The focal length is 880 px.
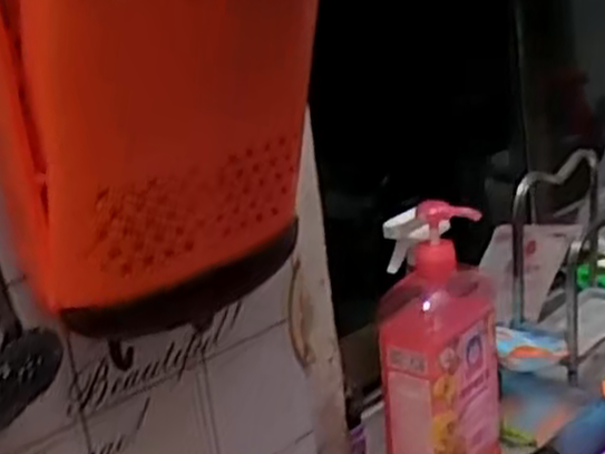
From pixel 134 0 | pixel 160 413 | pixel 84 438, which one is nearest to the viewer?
pixel 134 0

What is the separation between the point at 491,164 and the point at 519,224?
1.04 m

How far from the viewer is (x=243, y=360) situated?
1.974 ft

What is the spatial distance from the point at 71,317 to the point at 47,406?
0.09m

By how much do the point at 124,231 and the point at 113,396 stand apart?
14.3 centimetres

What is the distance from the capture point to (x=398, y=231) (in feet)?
2.81

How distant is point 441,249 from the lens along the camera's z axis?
0.75 meters

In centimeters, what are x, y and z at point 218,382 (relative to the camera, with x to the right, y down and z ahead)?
(-5.6, 10.3, 59.0)

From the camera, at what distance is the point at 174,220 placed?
438 mm

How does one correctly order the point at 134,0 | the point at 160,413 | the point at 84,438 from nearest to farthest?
1. the point at 134,0
2. the point at 84,438
3. the point at 160,413

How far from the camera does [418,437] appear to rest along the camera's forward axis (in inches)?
30.38

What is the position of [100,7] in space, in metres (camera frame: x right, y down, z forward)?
(-0.084, -0.091, 0.361)

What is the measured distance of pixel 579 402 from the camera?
97.9 centimetres

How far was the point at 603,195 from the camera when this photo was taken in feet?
4.24

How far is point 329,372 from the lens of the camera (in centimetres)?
65.4

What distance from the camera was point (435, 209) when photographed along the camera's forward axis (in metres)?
0.76

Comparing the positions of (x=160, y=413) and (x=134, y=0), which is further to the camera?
(x=160, y=413)

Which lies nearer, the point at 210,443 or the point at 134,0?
the point at 134,0

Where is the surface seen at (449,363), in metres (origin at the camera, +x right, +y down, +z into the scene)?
(0.123, 0.113, 0.737)

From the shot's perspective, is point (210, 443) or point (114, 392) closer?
point (114, 392)

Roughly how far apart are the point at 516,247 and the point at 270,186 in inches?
24.58

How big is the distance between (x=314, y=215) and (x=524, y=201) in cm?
45.5

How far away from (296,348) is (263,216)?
16.4 cm
